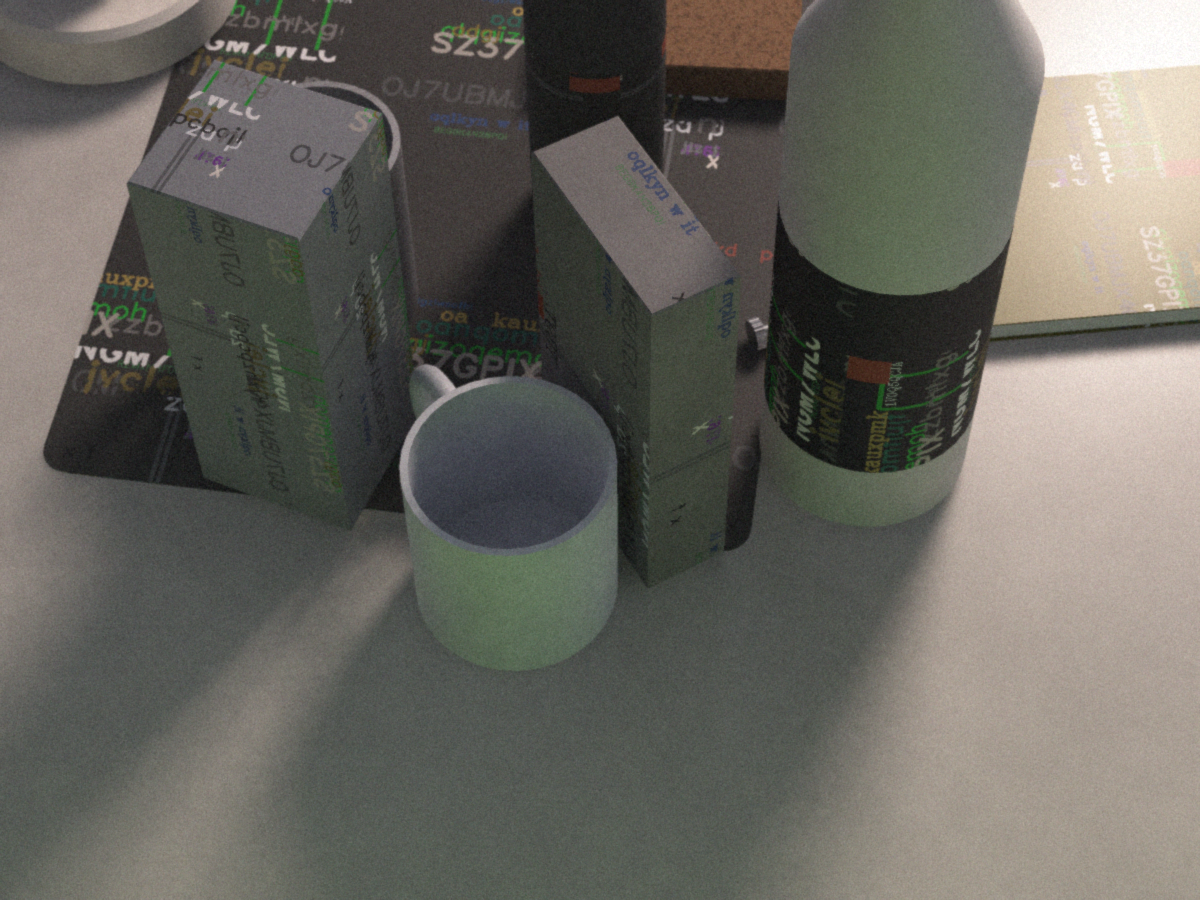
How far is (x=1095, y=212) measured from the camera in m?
1.065

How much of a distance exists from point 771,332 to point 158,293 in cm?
23.9

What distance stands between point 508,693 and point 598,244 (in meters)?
0.203

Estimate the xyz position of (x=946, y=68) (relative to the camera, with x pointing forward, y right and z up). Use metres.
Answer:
(0.780, 0.115, 0.126)

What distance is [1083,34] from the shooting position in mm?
1145

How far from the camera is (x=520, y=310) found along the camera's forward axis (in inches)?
41.37

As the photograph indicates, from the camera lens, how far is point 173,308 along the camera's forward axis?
35.46 inches

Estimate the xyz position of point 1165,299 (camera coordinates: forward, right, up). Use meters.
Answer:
(1.036, 0.248, 0.066)

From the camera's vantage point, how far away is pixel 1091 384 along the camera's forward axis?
102.6 centimetres

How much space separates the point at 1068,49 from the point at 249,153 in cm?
46.3

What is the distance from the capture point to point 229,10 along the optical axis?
1.150 meters

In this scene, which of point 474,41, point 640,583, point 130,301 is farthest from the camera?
point 474,41

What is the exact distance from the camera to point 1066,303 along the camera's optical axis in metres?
1.036

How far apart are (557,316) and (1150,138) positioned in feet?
1.094

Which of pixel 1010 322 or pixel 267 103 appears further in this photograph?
pixel 1010 322

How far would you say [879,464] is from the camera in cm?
94.6

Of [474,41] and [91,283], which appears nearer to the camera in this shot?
[91,283]
